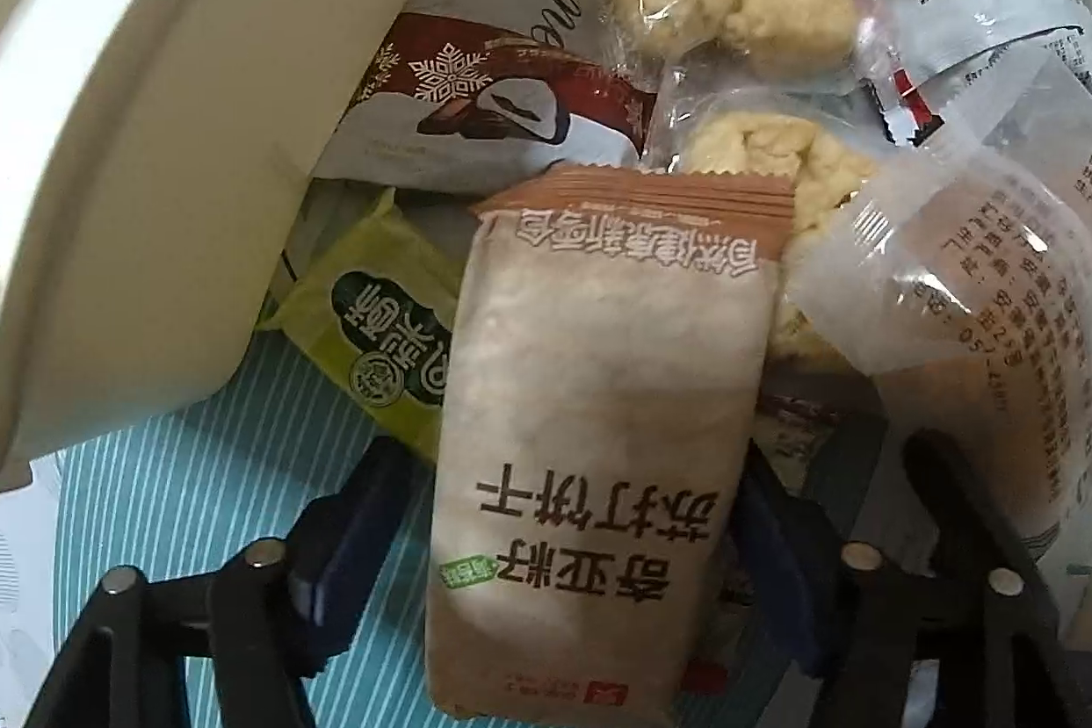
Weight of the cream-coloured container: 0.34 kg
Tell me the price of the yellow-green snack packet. I can't tell what the yellow-green packet costs from this photo.
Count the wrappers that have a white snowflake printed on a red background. Just one
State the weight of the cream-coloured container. 0.34 kg
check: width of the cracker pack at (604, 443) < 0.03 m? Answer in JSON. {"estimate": false}
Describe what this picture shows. A black gripper reaches around a tan snack packet with Chinese writing, among other wrapped snacks on a teal striped surface beside a cream-coloured container.
